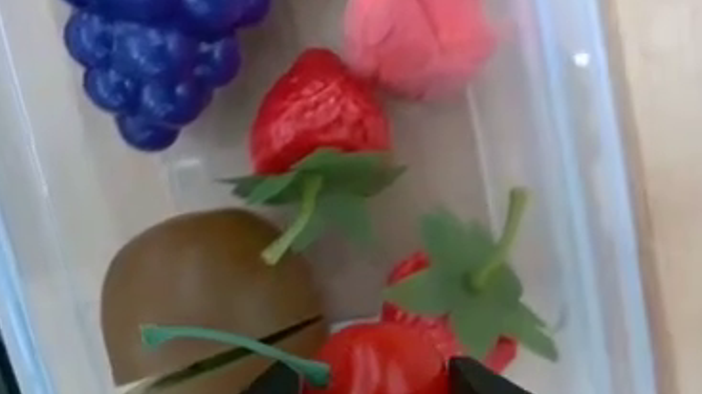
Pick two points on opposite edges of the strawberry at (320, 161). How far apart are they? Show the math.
True size ≈ 4.2 cm
Opposite edges: (273, 263), (359, 81)
Size in pixels = √((359 - 273)² + (263 - 81)²) = 201 px
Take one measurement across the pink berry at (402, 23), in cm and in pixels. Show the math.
True size ≈ 2.9 cm
Opposite edges: (343, 23), (490, 23)
Size in pixels = 490 - 343 = 147 px
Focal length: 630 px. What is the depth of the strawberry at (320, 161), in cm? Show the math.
Depth = focal length · true size / size in pixels = 630 · 4.2 / 201 = 13.2 cm
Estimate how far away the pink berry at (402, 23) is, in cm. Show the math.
Depth = focal length · true size / size in pixels = 630 · 2.9 / 147 = 12.4 cm
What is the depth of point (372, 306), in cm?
16.4
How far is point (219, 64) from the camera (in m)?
0.13
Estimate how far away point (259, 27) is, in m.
0.16
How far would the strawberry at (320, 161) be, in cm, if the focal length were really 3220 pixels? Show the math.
Depth = focal length · true size / size in pixels = 3220 · 4.2 / 201 = 67.3 cm
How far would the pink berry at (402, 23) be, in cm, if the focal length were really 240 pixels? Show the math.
Depth = focal length · true size / size in pixels = 240 · 2.9 / 147 = 4.7 cm
